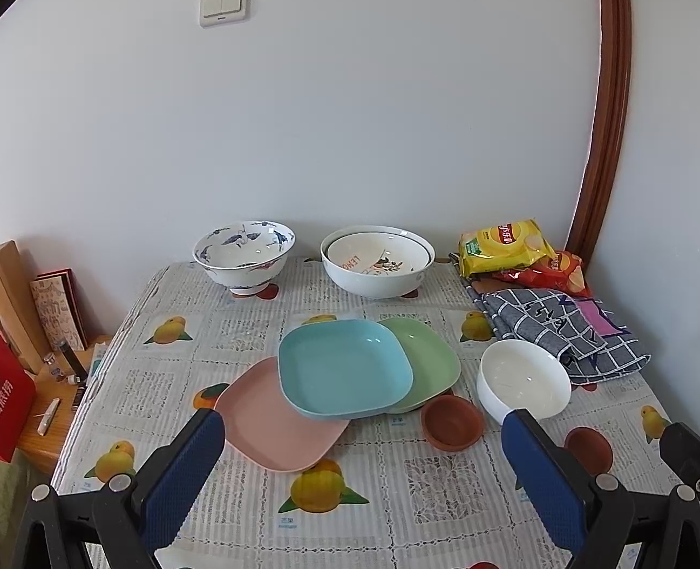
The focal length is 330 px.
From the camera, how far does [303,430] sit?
337mm

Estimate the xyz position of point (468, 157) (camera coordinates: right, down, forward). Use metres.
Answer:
(0.238, -0.265, 0.614)

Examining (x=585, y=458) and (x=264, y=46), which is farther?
(x=264, y=46)

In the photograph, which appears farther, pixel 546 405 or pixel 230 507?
pixel 546 405

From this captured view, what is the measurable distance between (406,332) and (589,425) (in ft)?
0.983

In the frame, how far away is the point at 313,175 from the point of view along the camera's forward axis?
24.22 inches

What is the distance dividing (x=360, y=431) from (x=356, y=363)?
82 mm

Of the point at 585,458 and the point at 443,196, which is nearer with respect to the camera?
the point at 585,458

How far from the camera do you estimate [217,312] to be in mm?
518

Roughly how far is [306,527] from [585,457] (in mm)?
320

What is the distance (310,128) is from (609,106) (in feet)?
2.167

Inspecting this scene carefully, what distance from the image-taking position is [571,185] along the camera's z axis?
64.6cm

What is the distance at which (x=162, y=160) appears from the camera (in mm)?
561

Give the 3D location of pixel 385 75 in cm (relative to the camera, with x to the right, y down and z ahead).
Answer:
(5.9, -39.0, 52.5)

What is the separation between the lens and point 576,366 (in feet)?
1.301

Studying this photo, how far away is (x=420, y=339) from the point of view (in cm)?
45.7

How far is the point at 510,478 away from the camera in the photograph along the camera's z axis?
11.23 inches

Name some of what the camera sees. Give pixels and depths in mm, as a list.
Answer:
- pink plate (272, 430): 337 mm
- counter (347, 547): 231 mm
- green plate (425, 354): 440 mm
